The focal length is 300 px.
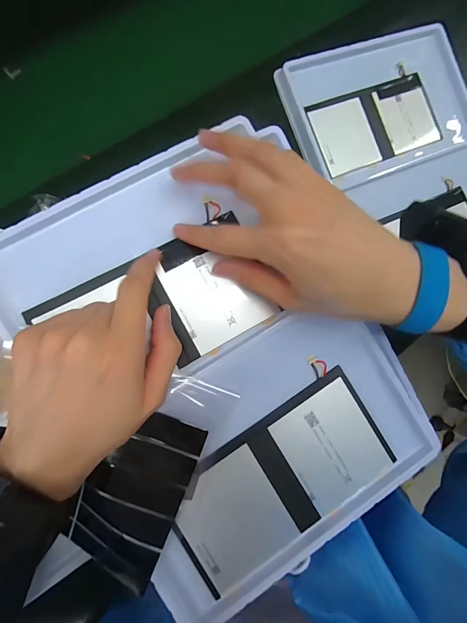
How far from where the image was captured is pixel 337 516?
236 mm

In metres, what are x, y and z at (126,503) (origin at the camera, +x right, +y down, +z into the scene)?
(-0.076, 0.136, 0.215)

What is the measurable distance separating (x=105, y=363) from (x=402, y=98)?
18.86 inches

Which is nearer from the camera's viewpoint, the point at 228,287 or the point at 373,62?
the point at 228,287

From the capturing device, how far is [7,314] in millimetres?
213

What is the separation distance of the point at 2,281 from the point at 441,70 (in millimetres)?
570

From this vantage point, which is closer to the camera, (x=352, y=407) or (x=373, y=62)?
(x=352, y=407)

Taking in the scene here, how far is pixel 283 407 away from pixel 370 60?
0.439 metres

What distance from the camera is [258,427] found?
238 millimetres

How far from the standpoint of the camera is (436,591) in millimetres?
176

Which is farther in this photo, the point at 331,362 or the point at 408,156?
the point at 408,156

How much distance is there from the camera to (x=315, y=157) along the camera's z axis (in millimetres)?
359

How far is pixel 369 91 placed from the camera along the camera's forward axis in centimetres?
38.3

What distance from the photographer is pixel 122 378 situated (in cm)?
17.4

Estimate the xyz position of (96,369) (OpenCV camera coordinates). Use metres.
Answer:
(-0.075, 0.031, 0.164)

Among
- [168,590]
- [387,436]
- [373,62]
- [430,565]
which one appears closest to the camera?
[430,565]

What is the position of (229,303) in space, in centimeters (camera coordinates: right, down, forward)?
(-0.3, -0.6, 24.0)

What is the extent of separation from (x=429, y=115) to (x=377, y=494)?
462 millimetres

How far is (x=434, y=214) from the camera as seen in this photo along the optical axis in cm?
21.9

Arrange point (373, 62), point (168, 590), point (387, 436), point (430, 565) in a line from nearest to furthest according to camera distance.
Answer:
point (430, 565), point (168, 590), point (387, 436), point (373, 62)

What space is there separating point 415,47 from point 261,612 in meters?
0.644

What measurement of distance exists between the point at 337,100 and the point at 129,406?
1.364 feet

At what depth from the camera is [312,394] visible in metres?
0.246
